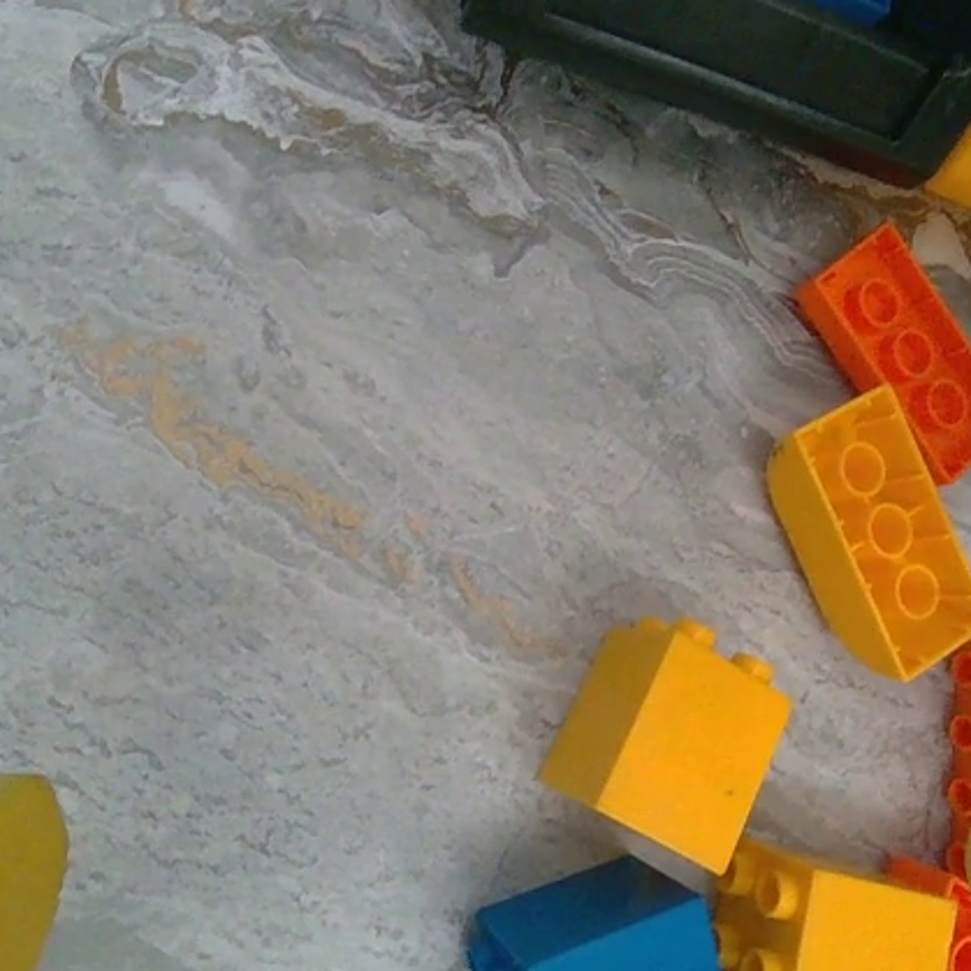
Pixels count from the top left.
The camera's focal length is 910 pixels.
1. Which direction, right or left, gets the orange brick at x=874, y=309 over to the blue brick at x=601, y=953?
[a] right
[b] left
[b]
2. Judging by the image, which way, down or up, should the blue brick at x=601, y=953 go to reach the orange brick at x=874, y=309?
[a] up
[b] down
[a]
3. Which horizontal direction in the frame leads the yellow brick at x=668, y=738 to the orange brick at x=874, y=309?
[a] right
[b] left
[a]
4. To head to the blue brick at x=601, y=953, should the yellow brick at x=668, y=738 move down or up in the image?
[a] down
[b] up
[a]
